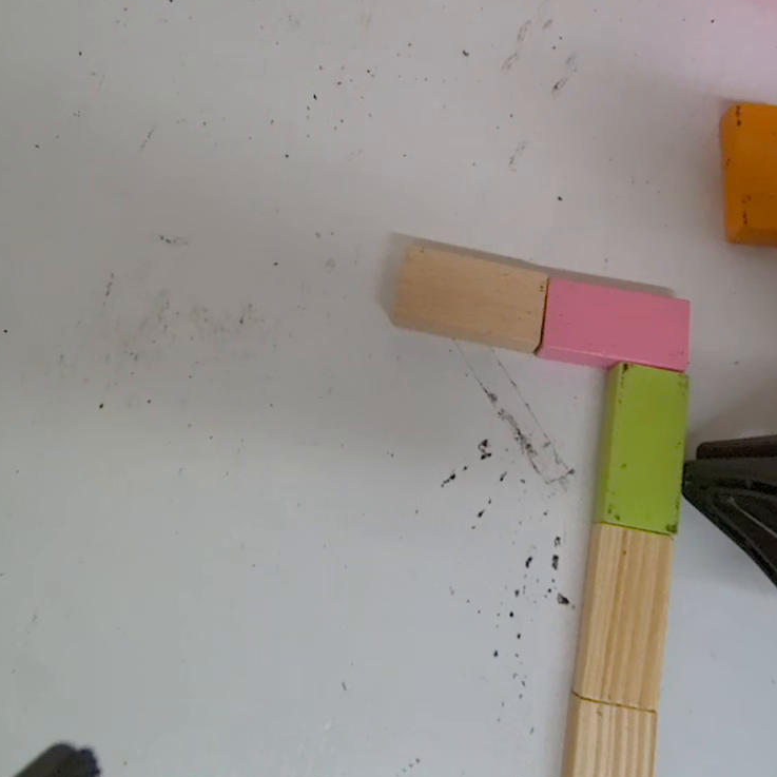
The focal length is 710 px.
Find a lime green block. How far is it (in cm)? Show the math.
Location: (642, 393)
Endpoints: (636, 528), (650, 367)
Size in the image = sqrt((650 - 636)**2 + (528 - 367)**2) = 162 px
Real size ~ 5.9 cm
Depth = focal length * real size / size in the image = 710 * 5.9 / 162 = 25.9 cm
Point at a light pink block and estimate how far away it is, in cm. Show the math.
Location: (607, 327)
Endpoints: (545, 316), (689, 342)
Size in the image = sqrt((689 - 545)**2 + (342 - 316)**2) = 146 px
Real size ~ 5.9 cm
Depth = focal length * real size / size in the image = 710 * 5.9 / 146 = 28.7 cm
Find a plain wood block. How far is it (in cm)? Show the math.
Location: (481, 300)
Endpoints: (399, 282), (543, 314)
Size in the image = sqrt((543 - 399)**2 + (314 - 282)**2) = 148 px
Real size ~ 5.8 cm
Depth = focal length * real size / size in the image = 710 * 5.8 / 148 = 27.8 cm
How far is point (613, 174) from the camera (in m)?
0.31
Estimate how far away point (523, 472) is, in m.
0.28
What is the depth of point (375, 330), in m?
0.29
